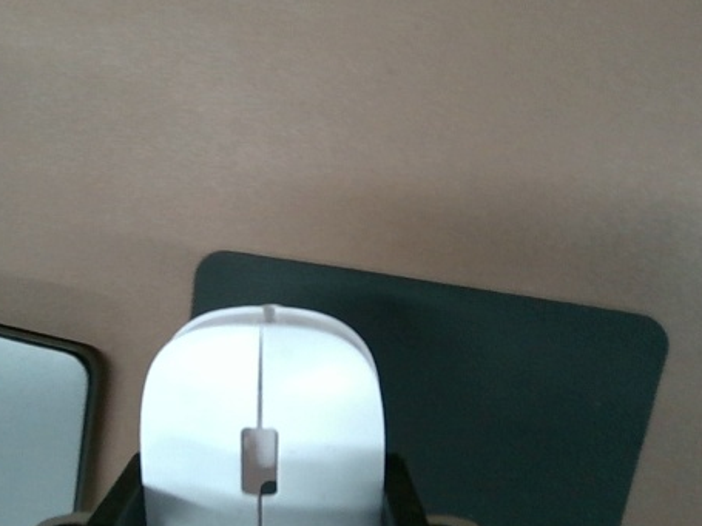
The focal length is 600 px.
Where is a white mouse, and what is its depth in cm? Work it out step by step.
Position in the image: (263, 421)
Edge pixels: (142, 473), (383, 473)
Size in pixels = 383 - 142 = 241 px
Physical size ≈ 5.4 cm
Distance from the camera = focal length × physical size / size in pixels = 600 × 5.4 / 241 = 13.4 cm
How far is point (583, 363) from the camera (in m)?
0.203
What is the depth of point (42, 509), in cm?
22.9
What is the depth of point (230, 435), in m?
0.129
